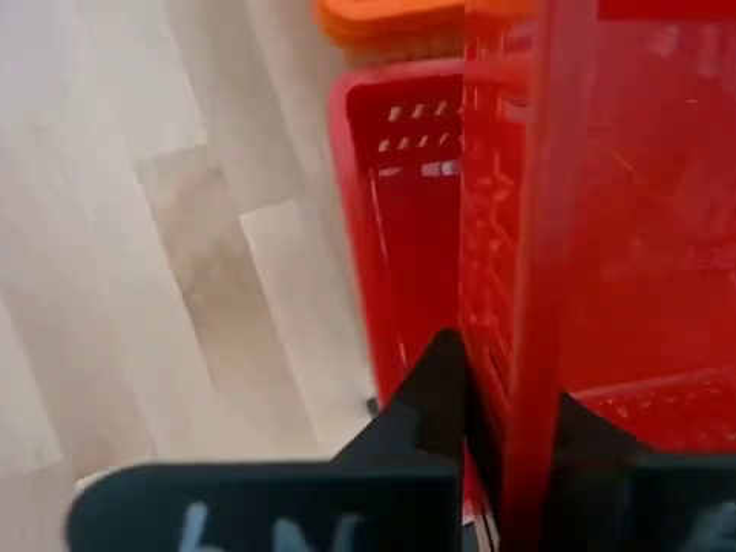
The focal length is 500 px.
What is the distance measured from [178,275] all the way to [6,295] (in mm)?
87

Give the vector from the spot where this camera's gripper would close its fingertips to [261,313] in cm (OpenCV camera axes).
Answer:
(-8.3, 0.4, 19.6)

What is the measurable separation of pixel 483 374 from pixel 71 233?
283 millimetres

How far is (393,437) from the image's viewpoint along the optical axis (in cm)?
6.3

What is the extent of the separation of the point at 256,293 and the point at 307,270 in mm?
33

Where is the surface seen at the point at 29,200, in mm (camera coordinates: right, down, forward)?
(-186, -42, 291)

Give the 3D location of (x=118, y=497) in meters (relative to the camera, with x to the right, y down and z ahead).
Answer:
(-0.017, 0.015, 0.036)

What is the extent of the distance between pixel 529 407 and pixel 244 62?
0.998 ft

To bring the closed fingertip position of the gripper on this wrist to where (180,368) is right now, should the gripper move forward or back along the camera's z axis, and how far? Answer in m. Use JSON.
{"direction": "forward", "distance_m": 0.188}

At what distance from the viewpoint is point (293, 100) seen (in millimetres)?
315

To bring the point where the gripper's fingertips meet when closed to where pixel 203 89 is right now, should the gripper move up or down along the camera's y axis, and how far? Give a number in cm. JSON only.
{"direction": "up", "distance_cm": 13.1}

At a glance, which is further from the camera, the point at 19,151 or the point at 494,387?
the point at 19,151

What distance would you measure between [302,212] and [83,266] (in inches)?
4.92

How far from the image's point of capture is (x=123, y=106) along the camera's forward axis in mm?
301

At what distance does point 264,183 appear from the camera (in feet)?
1.013

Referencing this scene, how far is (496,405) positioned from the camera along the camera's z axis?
0.240 ft

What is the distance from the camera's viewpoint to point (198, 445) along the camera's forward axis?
29.6cm

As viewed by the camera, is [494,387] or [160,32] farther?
[160,32]

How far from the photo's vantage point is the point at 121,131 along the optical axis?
0.299 meters

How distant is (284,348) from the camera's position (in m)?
0.304

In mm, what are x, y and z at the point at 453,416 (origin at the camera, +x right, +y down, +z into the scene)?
(12, 19, 68)

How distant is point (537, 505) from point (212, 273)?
26.8 centimetres

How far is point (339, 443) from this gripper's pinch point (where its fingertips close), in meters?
0.219

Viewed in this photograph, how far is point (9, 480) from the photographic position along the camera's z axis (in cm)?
28.3
